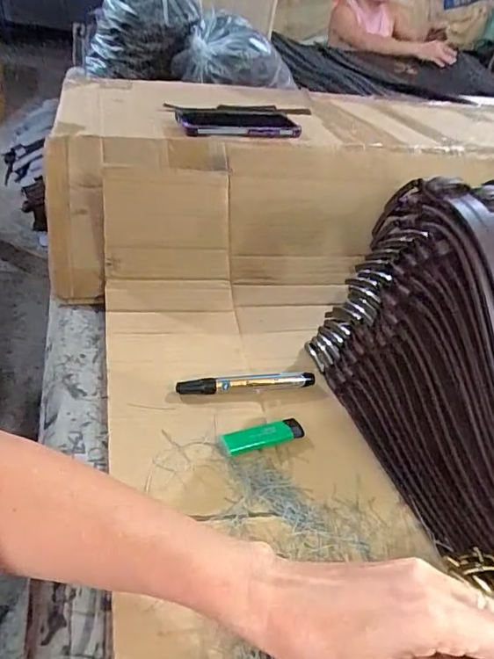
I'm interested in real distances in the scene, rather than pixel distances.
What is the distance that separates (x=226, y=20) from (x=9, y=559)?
3.822 feet

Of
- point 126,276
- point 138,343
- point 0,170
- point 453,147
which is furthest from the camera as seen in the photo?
point 0,170

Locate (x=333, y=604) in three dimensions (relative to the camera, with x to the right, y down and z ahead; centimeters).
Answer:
(4.1, 13.1, 24.5)

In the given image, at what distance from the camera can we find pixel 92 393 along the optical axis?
503 millimetres

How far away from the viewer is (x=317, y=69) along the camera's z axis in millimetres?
1824

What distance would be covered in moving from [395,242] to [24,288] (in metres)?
1.830

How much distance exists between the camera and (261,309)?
2.114 ft

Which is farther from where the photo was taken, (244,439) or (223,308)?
(223,308)

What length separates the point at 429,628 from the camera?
0.745ft

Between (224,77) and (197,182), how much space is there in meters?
0.677

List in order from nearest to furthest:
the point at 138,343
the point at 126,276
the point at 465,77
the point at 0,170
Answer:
the point at 138,343, the point at 126,276, the point at 465,77, the point at 0,170

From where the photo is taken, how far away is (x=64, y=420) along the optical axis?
1.525 ft

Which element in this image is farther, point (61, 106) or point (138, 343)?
point (61, 106)

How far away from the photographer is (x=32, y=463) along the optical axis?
1.056 ft

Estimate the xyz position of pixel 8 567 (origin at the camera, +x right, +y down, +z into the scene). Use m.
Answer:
(-0.142, 0.141, 0.306)

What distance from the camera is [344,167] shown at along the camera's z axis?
0.682m

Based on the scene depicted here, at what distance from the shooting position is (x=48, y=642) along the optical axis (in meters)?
0.323

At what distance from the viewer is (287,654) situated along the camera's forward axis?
24.3cm

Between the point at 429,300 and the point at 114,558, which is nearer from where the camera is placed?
the point at 114,558

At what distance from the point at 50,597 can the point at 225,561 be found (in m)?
0.151

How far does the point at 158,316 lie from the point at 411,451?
31.1 centimetres

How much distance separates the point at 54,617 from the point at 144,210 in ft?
1.466

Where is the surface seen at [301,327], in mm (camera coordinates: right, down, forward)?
(66, -3, 631)
